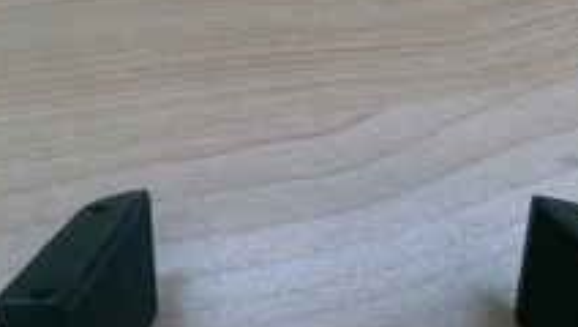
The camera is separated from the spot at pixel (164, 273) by 11.2 cm.
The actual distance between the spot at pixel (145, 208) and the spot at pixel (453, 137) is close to 7.1 cm.
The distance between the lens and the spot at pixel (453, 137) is 13.0 cm.
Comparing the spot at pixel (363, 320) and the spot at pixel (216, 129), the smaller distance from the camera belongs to the spot at pixel (363, 320).
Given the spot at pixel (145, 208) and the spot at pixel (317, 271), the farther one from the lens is the spot at pixel (317, 271).
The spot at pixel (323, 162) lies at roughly 12.6 cm from the camera.
